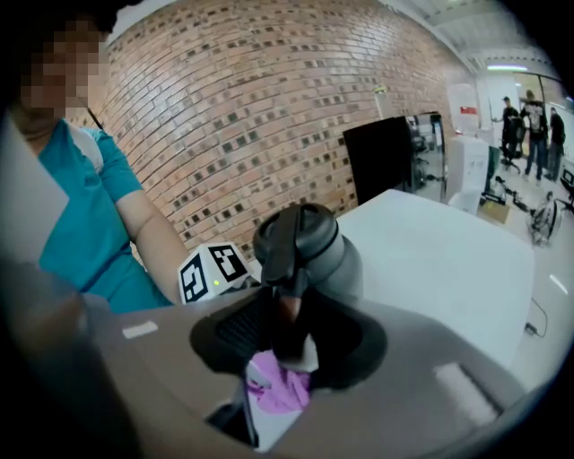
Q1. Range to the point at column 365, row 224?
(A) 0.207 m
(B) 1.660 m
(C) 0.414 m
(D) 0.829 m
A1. C

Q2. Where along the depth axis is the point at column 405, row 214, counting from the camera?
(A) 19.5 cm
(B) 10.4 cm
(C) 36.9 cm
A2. C

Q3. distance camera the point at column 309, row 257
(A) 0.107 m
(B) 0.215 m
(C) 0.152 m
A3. A

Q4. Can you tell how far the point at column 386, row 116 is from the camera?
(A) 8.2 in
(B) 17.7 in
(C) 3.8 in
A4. B

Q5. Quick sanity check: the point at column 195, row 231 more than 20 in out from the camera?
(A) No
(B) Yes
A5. B

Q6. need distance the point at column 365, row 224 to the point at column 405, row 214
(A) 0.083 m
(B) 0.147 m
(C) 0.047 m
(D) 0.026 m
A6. B

